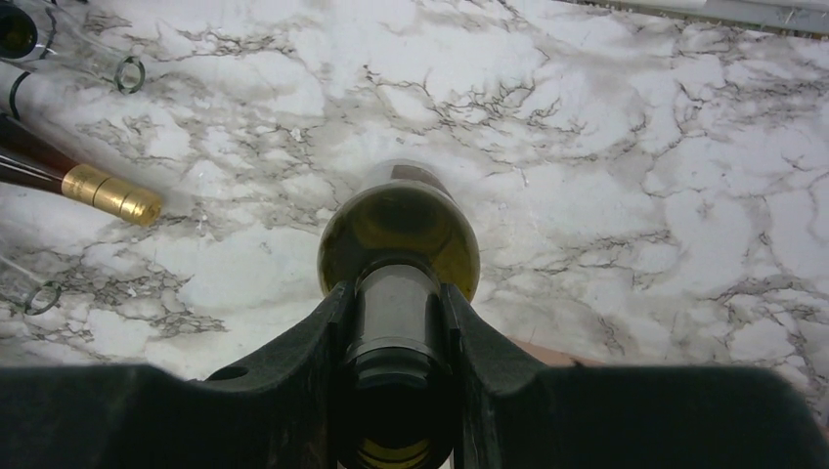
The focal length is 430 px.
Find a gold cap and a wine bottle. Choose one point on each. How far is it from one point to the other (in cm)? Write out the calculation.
Gold cap: pixel (90, 186), depth: about 32.3 cm
Wine bottle: pixel (35, 166), depth: about 32.0 cm
Offset across the image: about 4.2 cm
Depth offset = 32.3 - 32.0 = 0.3 cm
Total distance = sqrt(offset across the image^2 + depth offset^2) = sqrt(4.2^2 + 0.3^2) = 4.2 cm
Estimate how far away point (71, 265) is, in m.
0.376
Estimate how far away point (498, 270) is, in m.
0.379
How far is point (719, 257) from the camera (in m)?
0.380
